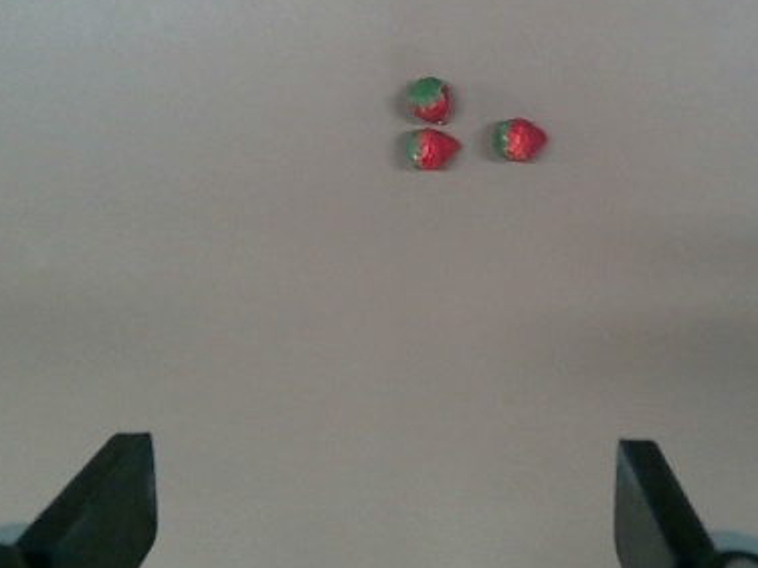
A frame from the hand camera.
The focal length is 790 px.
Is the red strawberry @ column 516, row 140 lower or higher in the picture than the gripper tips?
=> higher
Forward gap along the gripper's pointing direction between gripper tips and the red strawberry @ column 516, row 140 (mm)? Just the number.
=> 409
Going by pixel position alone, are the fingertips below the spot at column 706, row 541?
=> no
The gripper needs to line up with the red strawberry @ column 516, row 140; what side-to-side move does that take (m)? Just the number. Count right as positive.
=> 0.067
